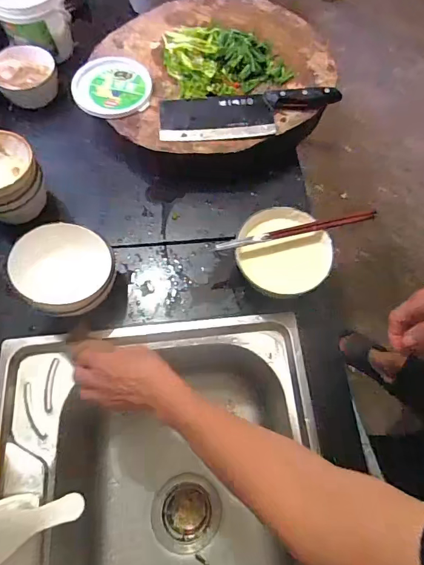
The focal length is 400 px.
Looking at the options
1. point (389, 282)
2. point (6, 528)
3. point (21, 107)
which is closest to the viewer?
point (6, 528)

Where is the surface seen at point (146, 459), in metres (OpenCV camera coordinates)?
(-0.110, 0.300, 0.704)

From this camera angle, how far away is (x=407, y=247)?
4.892ft

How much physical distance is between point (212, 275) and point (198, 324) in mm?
84

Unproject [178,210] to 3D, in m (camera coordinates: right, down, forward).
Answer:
(-0.054, -0.121, 0.662)

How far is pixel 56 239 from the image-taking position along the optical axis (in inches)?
21.50

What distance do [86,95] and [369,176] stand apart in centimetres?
122.4

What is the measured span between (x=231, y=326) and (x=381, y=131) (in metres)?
1.382

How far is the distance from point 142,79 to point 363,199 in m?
1.108

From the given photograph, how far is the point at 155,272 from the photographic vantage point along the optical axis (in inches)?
24.47

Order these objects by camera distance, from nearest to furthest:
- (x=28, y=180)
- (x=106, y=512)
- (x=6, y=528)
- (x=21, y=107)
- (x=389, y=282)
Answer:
(x=6, y=528)
(x=28, y=180)
(x=106, y=512)
(x=21, y=107)
(x=389, y=282)

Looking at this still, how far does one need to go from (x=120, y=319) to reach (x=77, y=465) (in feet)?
0.854

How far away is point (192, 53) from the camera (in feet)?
2.074

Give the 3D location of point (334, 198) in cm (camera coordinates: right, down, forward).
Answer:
(47.5, -32.7, 151.7)

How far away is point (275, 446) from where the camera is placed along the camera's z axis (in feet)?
1.258

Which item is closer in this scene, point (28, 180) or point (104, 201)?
point (28, 180)

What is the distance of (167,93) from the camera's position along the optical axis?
653 mm

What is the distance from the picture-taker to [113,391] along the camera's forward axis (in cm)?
48.4

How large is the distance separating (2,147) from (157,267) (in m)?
0.285

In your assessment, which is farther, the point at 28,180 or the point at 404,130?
the point at 404,130

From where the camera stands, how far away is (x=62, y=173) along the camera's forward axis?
715mm

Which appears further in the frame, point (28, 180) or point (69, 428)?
point (69, 428)

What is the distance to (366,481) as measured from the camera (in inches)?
13.41
